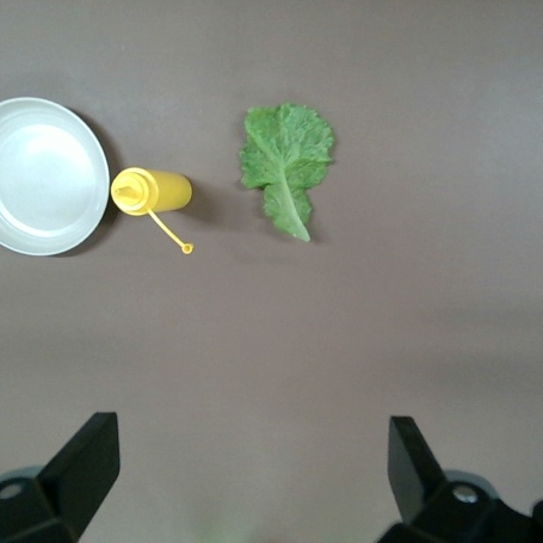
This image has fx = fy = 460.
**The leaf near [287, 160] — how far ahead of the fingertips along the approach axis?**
~0.421 m

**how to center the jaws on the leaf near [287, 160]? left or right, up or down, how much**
right: 0.013 m and up: 0.132 m

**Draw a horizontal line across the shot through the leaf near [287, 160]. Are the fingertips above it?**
no

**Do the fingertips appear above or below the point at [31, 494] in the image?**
above

